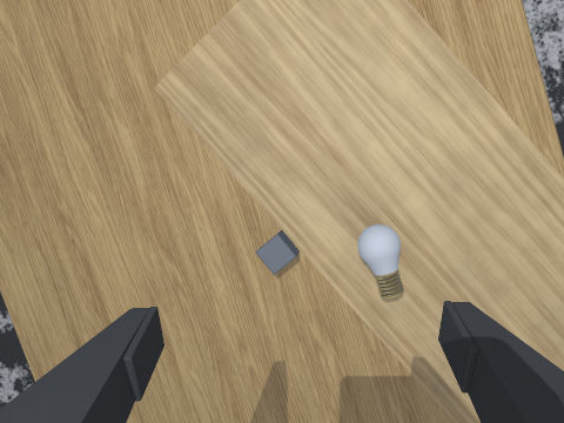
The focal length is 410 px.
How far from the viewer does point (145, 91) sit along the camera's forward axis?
1.552 ft

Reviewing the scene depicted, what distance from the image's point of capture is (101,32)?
1.555 feet

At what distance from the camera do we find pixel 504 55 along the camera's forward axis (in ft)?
1.33

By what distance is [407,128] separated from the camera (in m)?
0.43

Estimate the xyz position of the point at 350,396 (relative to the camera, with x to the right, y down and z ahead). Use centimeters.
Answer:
(8.1, 21.5, 47.2)

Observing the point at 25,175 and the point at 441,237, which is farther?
the point at 25,175

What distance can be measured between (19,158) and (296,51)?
0.35m

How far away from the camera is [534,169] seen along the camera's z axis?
0.41 metres

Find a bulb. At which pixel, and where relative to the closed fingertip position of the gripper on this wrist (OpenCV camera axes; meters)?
(382, 257), offset (0.095, 0.011, 0.275)

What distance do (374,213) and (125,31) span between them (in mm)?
342

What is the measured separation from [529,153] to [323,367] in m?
0.33

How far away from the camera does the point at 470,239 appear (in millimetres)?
431

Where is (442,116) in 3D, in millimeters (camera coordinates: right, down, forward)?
(170, -100, 423)

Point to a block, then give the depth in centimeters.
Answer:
(277, 252), 43.5 centimeters

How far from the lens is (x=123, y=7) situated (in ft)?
1.53

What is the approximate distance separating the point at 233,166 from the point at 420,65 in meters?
0.23

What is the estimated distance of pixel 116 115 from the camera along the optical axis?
48.2cm

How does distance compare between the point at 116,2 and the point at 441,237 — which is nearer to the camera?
the point at 441,237
